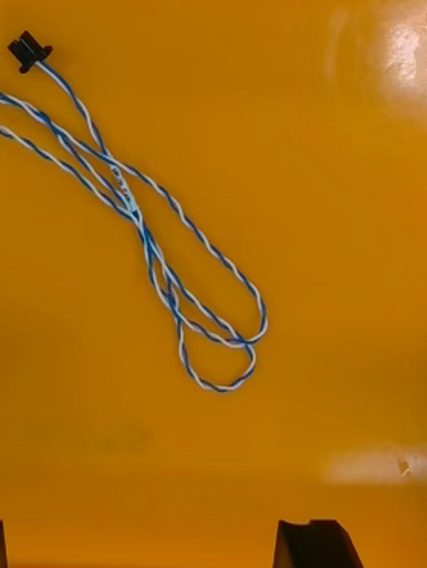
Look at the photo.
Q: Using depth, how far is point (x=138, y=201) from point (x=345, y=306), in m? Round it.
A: Roughly 0.09 meters.
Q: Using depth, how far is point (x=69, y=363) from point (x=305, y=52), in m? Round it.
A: Roughly 0.14 meters.
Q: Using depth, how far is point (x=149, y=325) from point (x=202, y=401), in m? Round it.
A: Roughly 0.04 meters.
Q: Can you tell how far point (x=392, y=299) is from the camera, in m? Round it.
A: Roughly 0.23 meters.
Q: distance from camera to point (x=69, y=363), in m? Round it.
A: Roughly 0.23 meters.
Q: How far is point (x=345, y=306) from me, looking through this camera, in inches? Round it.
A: Roughly 9 inches.
